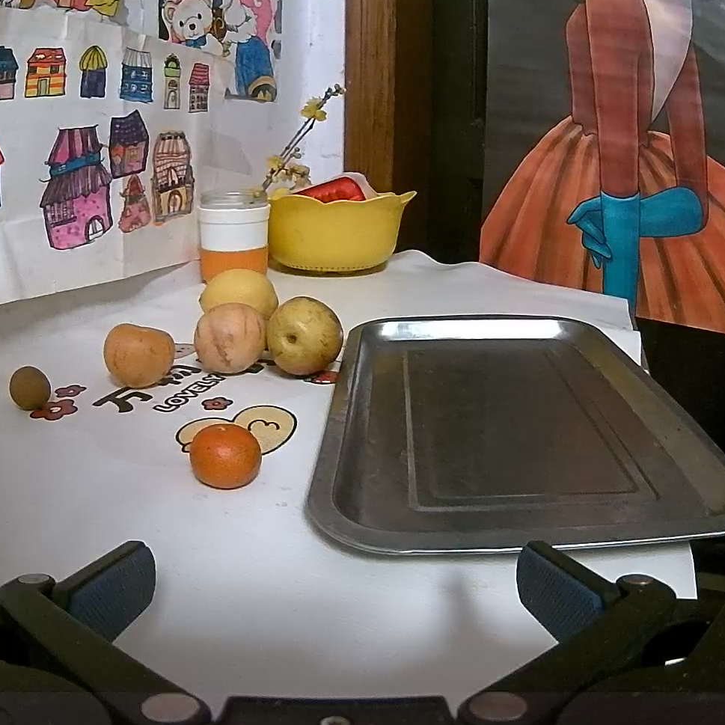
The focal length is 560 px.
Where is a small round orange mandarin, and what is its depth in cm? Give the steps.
Position in the image: (224, 455)
Opposite edges: (188, 455), (262, 455)
Size in the image = 262 - 188 = 74 px
True size ≈ 3.5 cm
Distance from the camera = focal length × true size / size in the image = 560 × 3.5 / 74 = 26.5 cm
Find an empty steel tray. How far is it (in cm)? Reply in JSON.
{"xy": [697, 509], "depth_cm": 21.9}
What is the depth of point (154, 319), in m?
0.514
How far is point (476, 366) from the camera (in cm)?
40.2
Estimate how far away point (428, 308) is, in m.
0.563
